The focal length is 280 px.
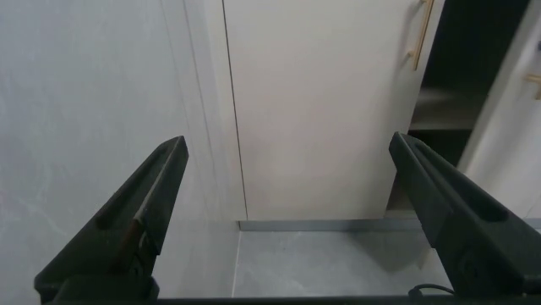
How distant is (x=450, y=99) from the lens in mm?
622

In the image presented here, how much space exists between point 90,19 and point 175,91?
164mm

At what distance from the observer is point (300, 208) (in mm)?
803

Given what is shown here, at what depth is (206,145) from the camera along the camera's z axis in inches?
20.90

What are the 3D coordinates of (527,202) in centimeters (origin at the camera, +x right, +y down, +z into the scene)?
(77.6, 13.9, 82.4)

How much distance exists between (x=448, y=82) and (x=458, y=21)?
125mm

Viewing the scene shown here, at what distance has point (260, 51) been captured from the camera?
21.69 inches

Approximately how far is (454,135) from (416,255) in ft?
1.356

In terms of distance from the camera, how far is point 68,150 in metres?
0.200

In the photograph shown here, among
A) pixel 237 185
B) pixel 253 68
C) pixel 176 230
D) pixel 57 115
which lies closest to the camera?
pixel 57 115

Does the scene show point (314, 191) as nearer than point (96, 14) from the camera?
No

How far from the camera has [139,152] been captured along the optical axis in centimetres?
29.3

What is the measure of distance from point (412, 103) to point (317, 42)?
0.874 ft

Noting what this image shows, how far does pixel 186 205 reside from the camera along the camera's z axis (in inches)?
16.63

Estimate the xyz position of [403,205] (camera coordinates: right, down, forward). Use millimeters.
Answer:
(398, 147, 818)

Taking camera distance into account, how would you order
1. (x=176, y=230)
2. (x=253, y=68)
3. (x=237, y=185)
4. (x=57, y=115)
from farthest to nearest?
1. (x=237, y=185)
2. (x=253, y=68)
3. (x=176, y=230)
4. (x=57, y=115)

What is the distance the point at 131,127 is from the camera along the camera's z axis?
0.280 m

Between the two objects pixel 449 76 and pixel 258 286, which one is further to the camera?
pixel 258 286

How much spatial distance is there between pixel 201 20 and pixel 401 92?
17.44 inches

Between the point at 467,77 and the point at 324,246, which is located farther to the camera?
the point at 324,246

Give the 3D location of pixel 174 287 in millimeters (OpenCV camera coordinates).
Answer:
(-132, 181, 377)

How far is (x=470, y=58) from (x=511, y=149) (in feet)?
1.032

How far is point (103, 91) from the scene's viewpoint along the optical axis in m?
0.238
